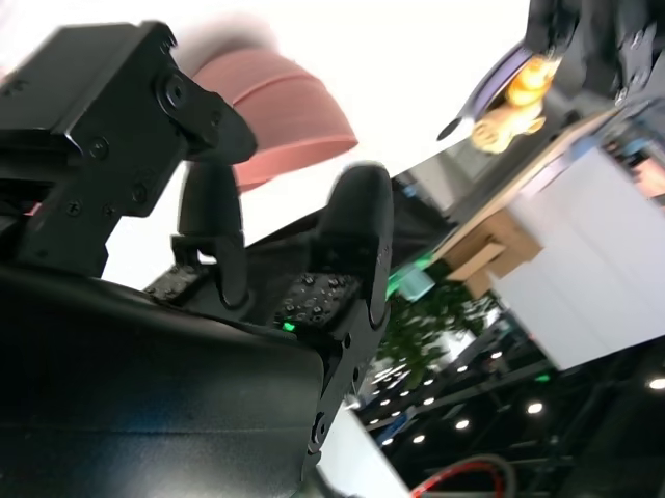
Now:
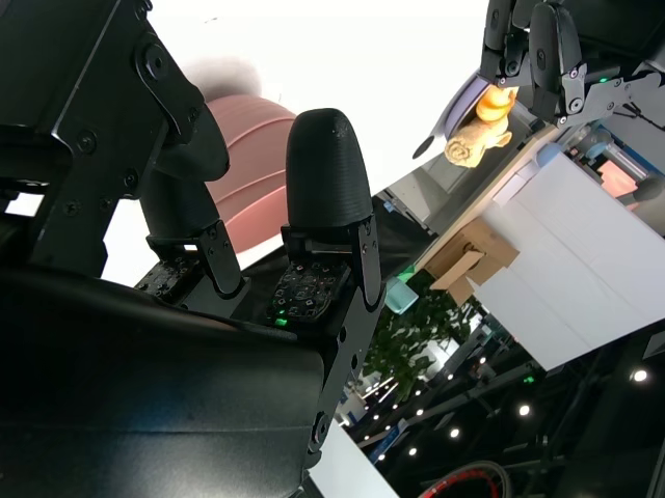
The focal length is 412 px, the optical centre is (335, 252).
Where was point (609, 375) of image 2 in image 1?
[626, 380]
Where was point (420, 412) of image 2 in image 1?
[429, 401]
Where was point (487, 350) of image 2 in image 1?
[503, 345]
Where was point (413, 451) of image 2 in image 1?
[419, 439]
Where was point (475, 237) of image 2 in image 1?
[498, 229]
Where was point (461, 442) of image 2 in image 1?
[469, 434]
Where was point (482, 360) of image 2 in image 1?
[496, 355]
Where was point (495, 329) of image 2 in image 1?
[512, 325]
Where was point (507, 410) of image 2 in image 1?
[518, 406]
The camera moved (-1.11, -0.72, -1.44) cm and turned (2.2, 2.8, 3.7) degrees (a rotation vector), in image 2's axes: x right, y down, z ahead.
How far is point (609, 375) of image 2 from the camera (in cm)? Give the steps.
Same point in image 1: (626, 380)
Lens distortion: small
With the camera's turn undone = (626, 380) rotated by (-2.2, -2.8, -3.7) degrees = (608, 375)
Parallax in x = 608 - 609 = -1 px, too small to triangulate
Depth by eye ~ 368.9 cm
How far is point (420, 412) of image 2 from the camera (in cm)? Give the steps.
Same point in image 1: (429, 401)
Lens distortion: small
With the camera's turn undone = (429, 401) rotated by (-2.2, -2.8, -3.7) degrees = (419, 412)
Parallax in x = 419 - 420 = -1 px, too small to triangulate
Depth by eye ~ 475.9 cm
